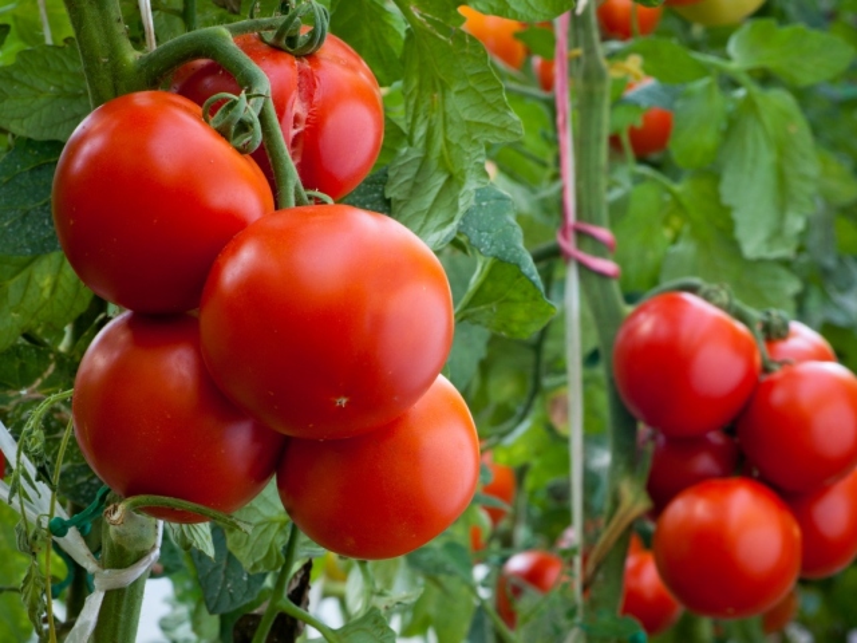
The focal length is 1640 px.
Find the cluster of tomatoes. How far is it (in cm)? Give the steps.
Location: (261, 316)
Edge pixels: (153, 91), (382, 553)
Span in the image = √((382 - 153)² + (553 - 91)²) = 516 px
Real span ≈ 16.0 cm
Distance = focal length × real span / span in the image = 1640 × 16.0 / 516 = 50.9 cm
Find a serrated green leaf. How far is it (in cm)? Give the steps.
Location: (446, 129)
Edge pixels: (433, 247), (457, 30)
Span in the image = √((457 - 433)² + (247 - 30)²) = 218 px
Real span ≈ 8.2 cm
Distance = focal length × real span / span in the image = 1640 × 8.2 / 218 = 61.7 cm
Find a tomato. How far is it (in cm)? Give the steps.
Location: (326, 320)
Edge pixels: (202, 331), (451, 310)
Span in the image = √((451 - 202)² + (331 - 310)²) = 250 px
Real span ≈ 7.5 cm
Distance = focal length × real span / span in the image = 1640 × 7.5 / 250 = 49.2 cm
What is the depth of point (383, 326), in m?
0.489
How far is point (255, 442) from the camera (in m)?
0.528
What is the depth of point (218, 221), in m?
0.507
